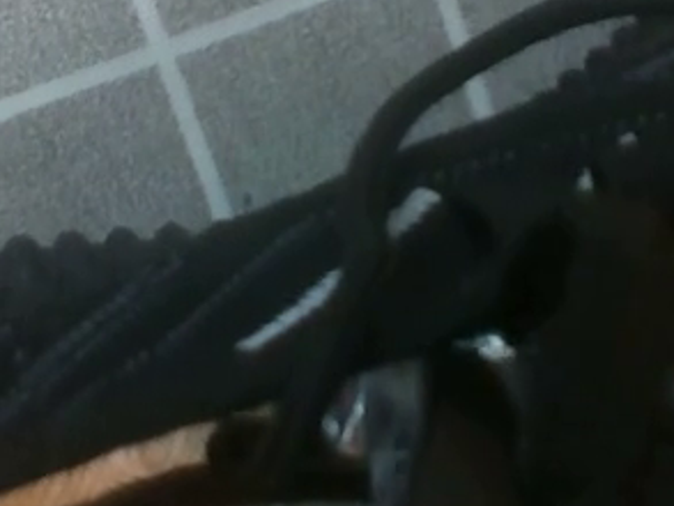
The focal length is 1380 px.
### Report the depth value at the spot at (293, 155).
approximately 18.5 cm

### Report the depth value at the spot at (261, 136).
approximately 18.4 cm

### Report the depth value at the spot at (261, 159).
approximately 18.4 cm

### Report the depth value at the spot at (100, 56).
approximately 17.8 cm

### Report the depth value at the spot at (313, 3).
approximately 18.3 cm

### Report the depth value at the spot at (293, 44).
approximately 18.3 cm

